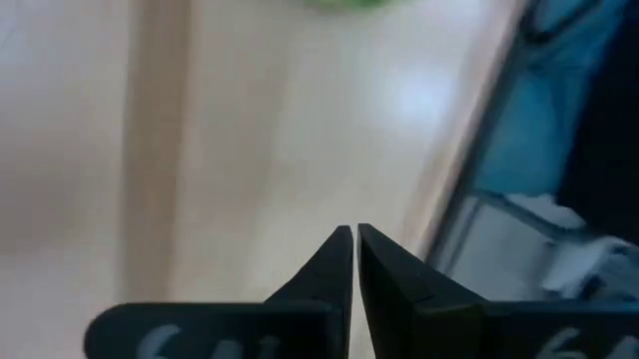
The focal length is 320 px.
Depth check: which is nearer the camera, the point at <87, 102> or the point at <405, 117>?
point at <87, 102>

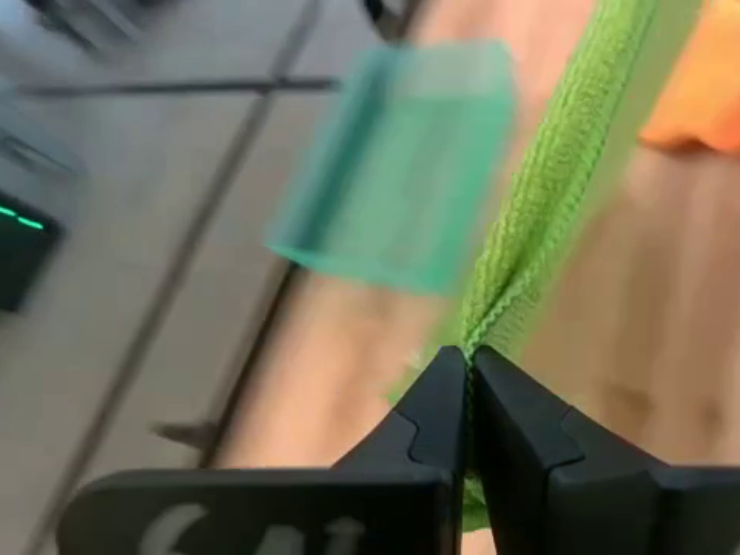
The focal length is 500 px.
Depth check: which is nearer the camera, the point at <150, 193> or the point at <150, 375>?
point at <150, 375>

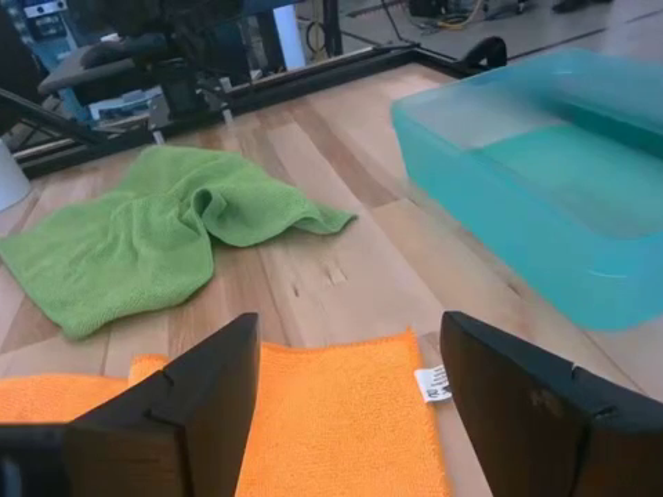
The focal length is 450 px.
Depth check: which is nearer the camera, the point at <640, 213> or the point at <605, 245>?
point at <605, 245>

